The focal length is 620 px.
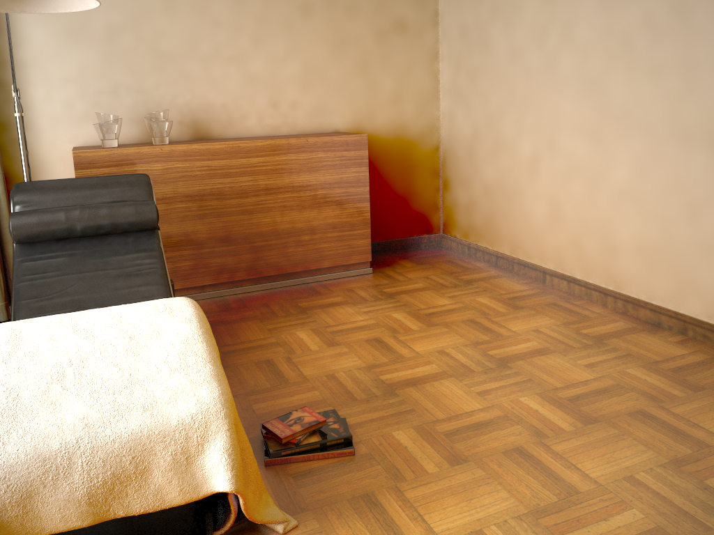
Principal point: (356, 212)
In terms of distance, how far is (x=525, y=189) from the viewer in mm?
3709

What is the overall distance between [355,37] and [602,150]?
72.5 inches

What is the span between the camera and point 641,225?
2.95m

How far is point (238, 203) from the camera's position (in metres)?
3.56

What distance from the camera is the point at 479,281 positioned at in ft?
12.2

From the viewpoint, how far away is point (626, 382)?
7.73 ft

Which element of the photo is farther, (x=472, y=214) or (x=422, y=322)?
(x=472, y=214)

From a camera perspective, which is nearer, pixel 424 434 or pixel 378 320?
pixel 424 434

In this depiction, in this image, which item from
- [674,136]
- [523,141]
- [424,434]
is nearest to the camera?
[424,434]

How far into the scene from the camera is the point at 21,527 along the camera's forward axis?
1.32 metres

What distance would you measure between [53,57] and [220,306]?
169 cm

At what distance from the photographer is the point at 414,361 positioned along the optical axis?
2.61 m

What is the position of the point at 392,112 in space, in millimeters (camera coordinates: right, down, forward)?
(249, -704, 4346)

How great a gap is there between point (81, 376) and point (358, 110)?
9.87 ft

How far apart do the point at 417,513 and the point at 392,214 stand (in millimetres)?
2932

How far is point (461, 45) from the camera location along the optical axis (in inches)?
164

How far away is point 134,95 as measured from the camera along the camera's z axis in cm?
366

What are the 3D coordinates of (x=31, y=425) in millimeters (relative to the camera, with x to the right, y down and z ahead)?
(-738, 486, 1398)

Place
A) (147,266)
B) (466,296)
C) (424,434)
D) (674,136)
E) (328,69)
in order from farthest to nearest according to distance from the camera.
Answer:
(328,69), (466,296), (674,136), (147,266), (424,434)

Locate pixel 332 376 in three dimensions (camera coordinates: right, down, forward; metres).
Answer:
(-0.10, 0.67, 2.49)

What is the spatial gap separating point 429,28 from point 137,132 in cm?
212

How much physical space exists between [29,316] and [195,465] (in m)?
1.17

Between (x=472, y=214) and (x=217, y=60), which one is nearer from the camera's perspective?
(x=217, y=60)
